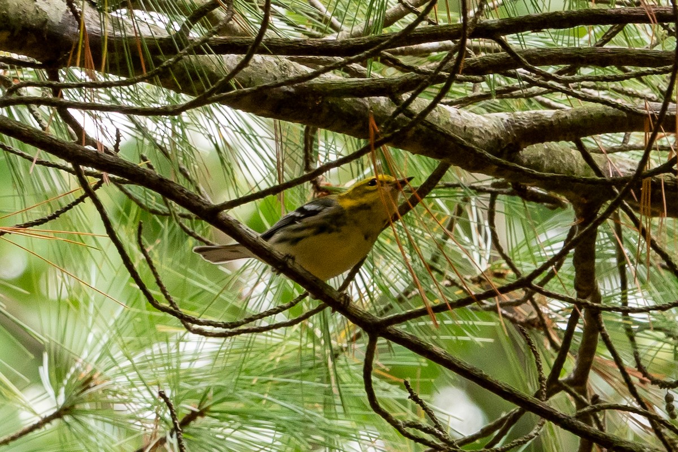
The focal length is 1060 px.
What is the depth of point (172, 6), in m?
0.421
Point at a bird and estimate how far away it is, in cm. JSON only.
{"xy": [327, 229], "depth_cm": 55.2}
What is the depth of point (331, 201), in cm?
58.5
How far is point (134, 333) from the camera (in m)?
0.574
